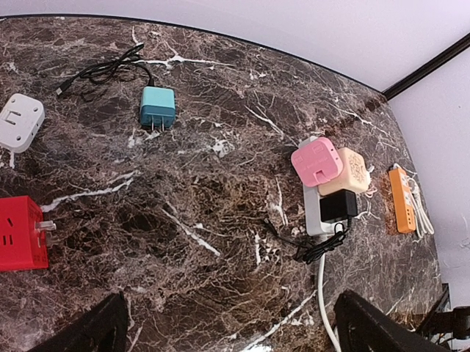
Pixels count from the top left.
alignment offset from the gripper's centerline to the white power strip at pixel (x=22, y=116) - 235 millimeters to the left, 63 millimeters up
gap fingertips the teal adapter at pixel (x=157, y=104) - 255 millimeters
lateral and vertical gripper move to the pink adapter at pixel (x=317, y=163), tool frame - 113 millimeters to the right, 26 millimeters down
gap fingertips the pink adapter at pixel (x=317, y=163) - 264 millimeters
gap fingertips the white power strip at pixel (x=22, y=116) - 289 millimeters
